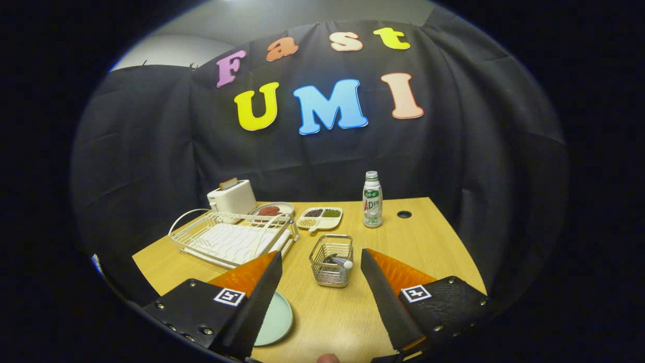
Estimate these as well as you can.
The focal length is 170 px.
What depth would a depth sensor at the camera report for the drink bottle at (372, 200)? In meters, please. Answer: 0.494 metres
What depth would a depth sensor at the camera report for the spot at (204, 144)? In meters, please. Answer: 0.961 metres
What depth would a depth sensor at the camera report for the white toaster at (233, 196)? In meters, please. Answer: 0.665 metres
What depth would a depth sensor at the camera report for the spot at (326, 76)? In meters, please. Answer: 0.725 metres
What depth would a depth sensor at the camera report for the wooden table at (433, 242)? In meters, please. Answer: 0.374 metres
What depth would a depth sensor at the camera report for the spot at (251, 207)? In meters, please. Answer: 0.777 metres
